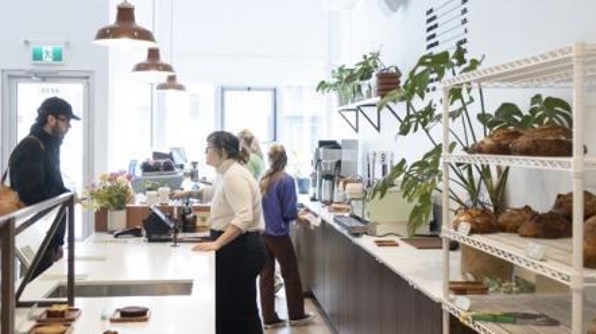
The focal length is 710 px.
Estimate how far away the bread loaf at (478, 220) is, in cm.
275.4
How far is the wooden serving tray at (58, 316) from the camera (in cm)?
261.9
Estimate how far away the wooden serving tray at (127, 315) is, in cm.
262.7
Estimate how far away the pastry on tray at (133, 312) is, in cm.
267.0
